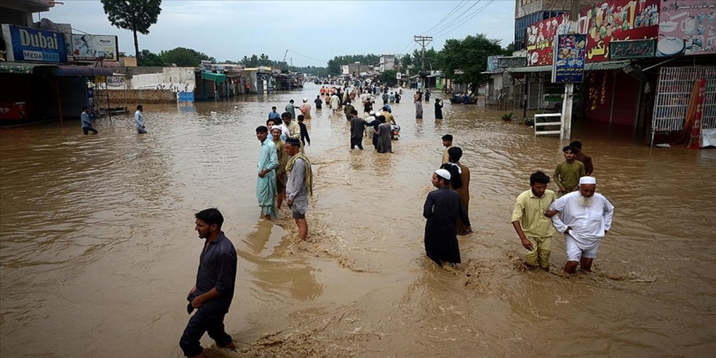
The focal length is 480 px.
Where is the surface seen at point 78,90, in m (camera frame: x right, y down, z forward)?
(-15.44, -4.89, 26.41)

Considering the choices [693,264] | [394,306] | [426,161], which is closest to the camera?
[394,306]

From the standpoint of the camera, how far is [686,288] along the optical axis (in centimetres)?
541

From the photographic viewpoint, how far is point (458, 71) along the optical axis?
127 ft

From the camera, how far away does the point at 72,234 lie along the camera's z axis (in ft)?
24.8

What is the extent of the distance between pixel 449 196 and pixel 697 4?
13.0 meters

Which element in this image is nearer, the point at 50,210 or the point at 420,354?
the point at 420,354

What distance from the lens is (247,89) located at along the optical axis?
197 ft

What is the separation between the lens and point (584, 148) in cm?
1498

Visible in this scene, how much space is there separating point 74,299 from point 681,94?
16.2m

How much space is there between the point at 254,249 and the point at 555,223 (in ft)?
13.4

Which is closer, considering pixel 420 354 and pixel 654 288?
pixel 420 354

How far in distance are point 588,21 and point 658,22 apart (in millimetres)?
4993

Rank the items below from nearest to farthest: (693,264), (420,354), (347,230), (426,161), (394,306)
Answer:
(420,354) → (394,306) → (693,264) → (347,230) → (426,161)

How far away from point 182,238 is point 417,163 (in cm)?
753

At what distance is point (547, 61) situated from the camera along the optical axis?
73.8 feet

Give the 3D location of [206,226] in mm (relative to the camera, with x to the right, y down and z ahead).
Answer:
(-1212, 383, 3834)

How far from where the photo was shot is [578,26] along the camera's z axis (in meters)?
19.7

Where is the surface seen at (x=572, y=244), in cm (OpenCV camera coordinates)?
(244, 74, 544)

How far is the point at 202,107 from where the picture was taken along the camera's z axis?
119ft

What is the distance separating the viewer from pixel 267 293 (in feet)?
18.1

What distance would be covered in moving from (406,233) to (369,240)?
0.64 meters

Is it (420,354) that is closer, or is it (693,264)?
(420,354)
